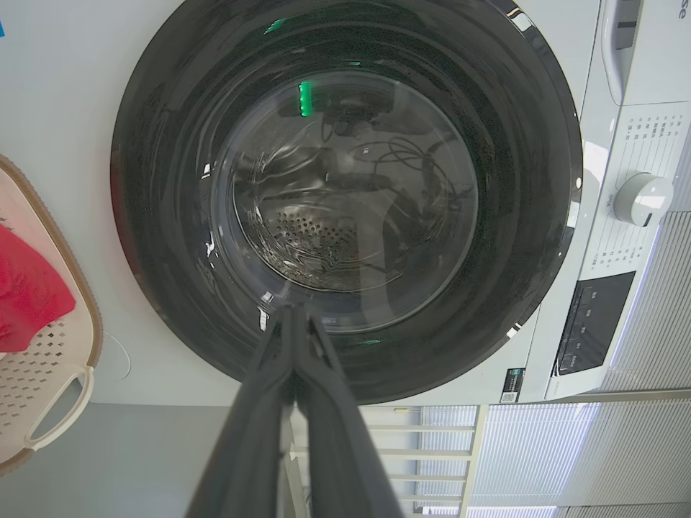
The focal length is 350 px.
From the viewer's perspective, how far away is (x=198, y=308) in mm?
387

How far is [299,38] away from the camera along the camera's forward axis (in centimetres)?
29.0

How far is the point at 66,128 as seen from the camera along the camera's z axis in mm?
326

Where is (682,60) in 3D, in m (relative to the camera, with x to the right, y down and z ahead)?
(0.293, -0.173, 0.317)

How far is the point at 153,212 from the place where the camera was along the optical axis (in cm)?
33.8

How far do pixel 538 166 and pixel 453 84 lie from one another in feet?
0.343

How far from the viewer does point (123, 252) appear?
39.1cm

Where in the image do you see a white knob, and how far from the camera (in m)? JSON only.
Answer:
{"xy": [643, 199], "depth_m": 0.353}

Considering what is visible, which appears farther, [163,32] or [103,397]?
[103,397]

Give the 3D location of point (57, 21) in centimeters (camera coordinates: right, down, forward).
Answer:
(-26.7, -22.2, 28.3)

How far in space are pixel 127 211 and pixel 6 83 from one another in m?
0.183

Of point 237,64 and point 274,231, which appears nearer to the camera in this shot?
point 237,64

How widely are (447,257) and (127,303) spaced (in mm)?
396

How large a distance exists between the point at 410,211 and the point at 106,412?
24.37 inches

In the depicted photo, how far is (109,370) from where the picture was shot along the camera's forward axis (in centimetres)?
48.1

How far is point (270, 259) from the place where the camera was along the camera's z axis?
424 mm

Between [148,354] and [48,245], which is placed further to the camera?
[148,354]

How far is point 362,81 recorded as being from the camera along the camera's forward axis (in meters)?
0.330
